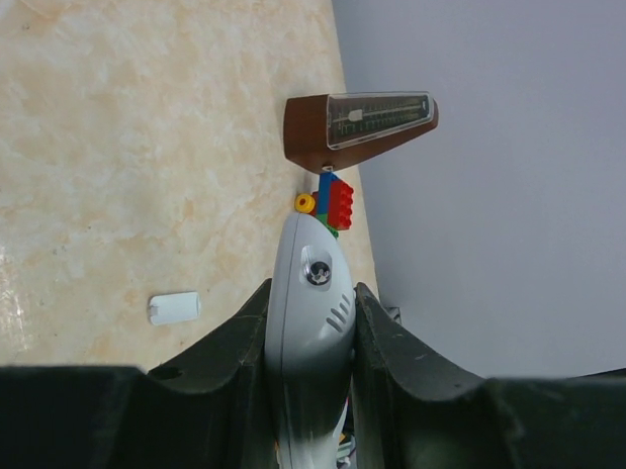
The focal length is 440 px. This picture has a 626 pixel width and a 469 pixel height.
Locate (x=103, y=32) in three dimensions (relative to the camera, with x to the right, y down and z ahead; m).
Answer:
(-0.189, -0.182, 0.392)

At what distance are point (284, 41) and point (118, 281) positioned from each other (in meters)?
0.433

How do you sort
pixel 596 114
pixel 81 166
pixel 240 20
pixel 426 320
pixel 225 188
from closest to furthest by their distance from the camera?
pixel 81 166, pixel 225 188, pixel 240 20, pixel 596 114, pixel 426 320

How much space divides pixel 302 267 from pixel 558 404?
7.4 centimetres

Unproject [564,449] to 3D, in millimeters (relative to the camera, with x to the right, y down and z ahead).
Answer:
(18, 15, 30)

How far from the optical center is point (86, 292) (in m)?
0.359

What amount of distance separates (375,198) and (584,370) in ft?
1.587

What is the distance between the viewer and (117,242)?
0.388 metres

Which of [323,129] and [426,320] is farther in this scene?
[426,320]

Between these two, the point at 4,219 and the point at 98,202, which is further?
the point at 98,202

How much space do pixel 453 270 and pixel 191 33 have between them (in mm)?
611

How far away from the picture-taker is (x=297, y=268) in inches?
4.03

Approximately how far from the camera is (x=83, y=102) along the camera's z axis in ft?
1.215

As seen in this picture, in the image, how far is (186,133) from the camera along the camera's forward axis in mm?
467

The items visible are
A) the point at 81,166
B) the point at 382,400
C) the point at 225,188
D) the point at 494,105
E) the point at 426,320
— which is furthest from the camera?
the point at 426,320

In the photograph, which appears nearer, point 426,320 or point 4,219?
point 4,219

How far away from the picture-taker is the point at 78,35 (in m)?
0.370

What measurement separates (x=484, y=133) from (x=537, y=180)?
11.8 centimetres

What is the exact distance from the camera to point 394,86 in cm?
82.0

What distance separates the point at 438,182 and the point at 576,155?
0.227 meters

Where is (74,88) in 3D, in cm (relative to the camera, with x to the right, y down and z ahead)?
(-20.0, -12.3, 36.4)

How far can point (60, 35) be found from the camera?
0.358 meters

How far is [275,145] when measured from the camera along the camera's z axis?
600 millimetres
